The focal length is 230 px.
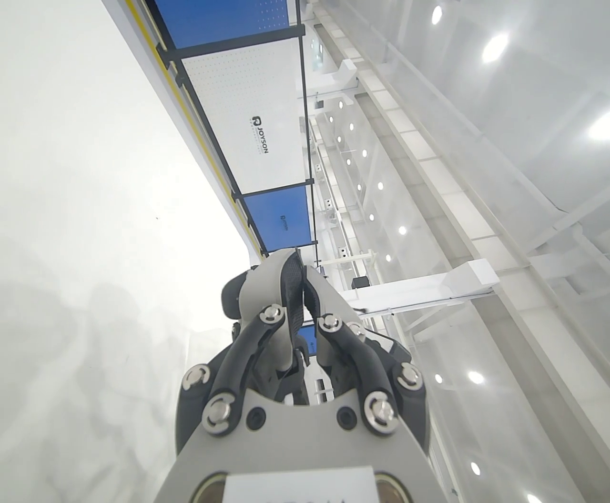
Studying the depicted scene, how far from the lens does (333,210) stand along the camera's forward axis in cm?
673.4

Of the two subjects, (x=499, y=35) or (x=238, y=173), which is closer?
(x=238, y=173)

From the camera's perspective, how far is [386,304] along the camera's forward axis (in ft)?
14.479

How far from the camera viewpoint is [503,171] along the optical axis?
3.926 metres

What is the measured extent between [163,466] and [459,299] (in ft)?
16.223

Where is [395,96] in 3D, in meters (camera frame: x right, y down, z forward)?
(2.445, -4.583, 5.699)

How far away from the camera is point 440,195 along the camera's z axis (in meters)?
4.573

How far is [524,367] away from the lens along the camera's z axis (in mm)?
3450

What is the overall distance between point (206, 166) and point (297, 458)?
8.467 feet

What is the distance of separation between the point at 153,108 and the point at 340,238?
6.428 m

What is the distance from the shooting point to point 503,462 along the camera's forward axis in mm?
3754

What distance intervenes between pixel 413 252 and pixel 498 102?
10.429 ft

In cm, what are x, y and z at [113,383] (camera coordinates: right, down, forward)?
(-17.9, 10.9, 19.7)

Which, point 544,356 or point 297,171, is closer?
point 297,171

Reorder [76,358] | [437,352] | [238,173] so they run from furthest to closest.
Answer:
[437,352] > [238,173] > [76,358]

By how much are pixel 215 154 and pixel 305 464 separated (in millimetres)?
2876

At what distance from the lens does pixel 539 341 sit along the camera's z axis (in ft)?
10.623

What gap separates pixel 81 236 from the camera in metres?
0.199

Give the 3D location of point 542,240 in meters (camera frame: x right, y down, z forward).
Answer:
(4.253, -0.475, 3.738)

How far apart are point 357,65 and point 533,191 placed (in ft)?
18.844

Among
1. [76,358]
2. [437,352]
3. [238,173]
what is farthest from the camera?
[437,352]

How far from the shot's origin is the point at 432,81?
4819 mm

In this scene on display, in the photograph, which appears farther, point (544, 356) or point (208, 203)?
point (544, 356)
